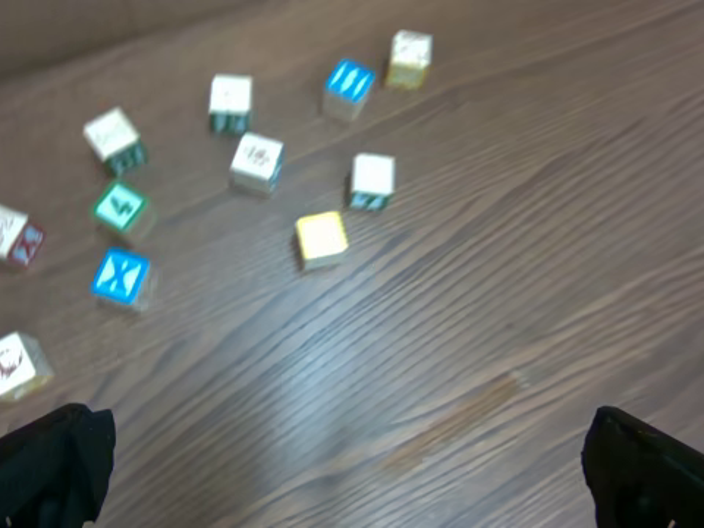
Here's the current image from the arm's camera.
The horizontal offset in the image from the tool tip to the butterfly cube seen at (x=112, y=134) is 15.9 cm to the left.
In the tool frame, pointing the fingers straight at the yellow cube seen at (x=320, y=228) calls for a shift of 0.7 cm to the left and 5.4 cm down.
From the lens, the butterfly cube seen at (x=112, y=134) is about 34.6 cm away.
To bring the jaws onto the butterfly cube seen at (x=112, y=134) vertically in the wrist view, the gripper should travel 0.6 cm up.
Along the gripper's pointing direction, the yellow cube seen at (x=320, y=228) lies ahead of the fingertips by 24.8 cm.
